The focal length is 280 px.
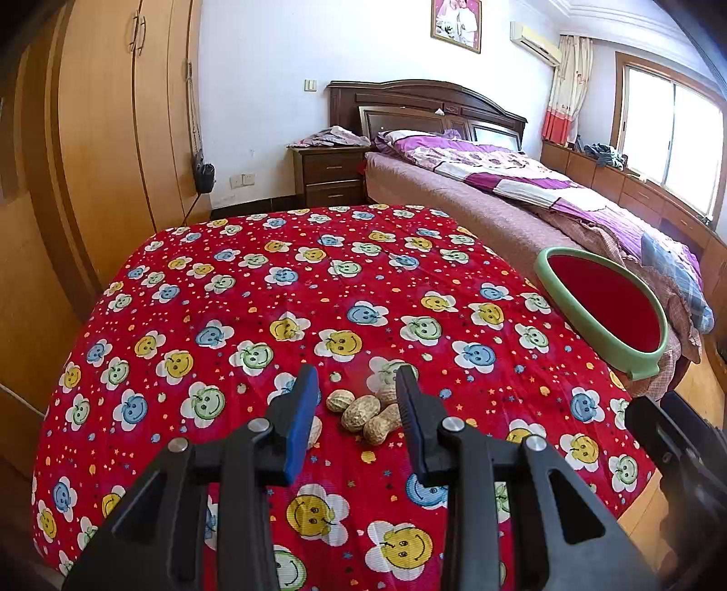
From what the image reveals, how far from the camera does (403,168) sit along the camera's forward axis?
4.436 feet

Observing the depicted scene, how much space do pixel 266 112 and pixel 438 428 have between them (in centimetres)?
202.1

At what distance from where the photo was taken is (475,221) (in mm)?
910

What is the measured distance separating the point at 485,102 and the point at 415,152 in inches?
53.98

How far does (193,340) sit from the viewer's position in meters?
0.221

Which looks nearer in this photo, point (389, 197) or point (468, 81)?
point (389, 197)

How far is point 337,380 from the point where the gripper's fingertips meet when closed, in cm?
7.3

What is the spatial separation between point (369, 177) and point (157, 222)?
4.181 feet

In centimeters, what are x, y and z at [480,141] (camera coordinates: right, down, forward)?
(108.9, -144.6, 206.7)

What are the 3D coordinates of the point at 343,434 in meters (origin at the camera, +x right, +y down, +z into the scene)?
(-0.011, 0.085, 0.164)

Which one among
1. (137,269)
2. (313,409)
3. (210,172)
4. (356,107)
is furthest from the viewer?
(356,107)

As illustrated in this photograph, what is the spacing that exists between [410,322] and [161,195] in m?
0.963

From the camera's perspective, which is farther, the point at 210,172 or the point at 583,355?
the point at 210,172

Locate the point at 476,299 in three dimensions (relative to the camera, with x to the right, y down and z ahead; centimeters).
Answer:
(12.1, -0.1, 27.5)

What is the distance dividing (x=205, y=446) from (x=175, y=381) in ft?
0.509

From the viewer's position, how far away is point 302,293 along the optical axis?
11.17 inches

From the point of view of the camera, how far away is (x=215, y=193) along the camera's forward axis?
1.676m

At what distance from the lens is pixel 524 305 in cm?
26.6

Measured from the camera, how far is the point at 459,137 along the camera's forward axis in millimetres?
1912

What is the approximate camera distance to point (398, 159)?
152.4cm

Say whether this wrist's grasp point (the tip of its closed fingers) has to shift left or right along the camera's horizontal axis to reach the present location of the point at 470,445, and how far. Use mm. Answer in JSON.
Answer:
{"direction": "right", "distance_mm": 31}

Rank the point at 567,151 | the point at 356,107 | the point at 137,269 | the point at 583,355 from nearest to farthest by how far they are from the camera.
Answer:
the point at 583,355 < the point at 137,269 < the point at 356,107 < the point at 567,151

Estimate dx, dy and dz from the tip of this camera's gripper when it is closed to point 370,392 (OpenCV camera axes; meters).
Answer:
(0.007, 0.029, 0.059)

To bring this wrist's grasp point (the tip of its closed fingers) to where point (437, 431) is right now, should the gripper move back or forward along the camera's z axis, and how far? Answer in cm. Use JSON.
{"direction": "back", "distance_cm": 5.5}

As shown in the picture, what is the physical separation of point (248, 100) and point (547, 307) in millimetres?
1976

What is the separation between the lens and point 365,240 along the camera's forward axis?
0.381 metres
